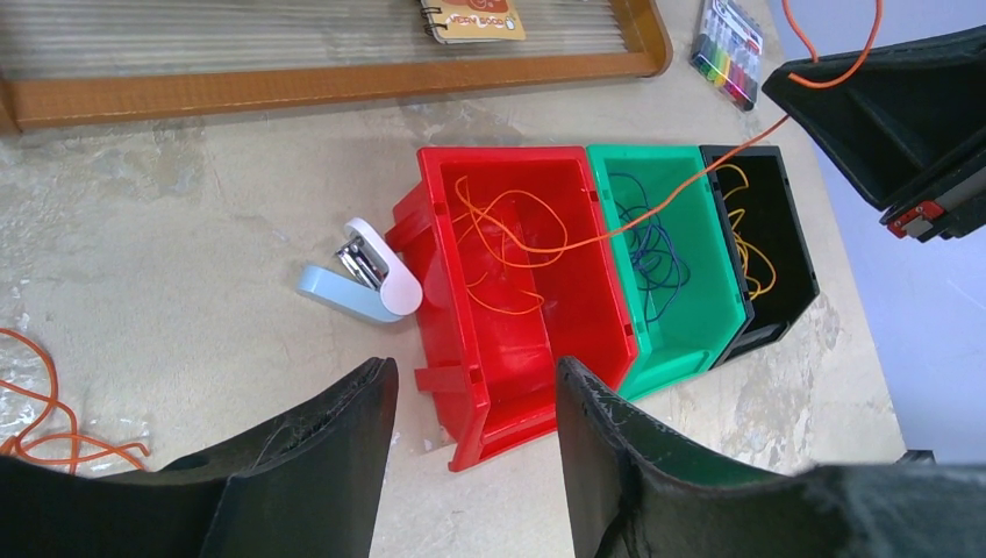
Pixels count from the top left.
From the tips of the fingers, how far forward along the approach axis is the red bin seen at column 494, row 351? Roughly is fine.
121 mm
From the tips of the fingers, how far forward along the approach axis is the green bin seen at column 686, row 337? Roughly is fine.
167 mm
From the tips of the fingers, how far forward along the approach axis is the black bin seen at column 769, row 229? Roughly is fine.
273 mm
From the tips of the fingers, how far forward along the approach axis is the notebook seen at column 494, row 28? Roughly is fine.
311 mm
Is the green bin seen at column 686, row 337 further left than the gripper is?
no
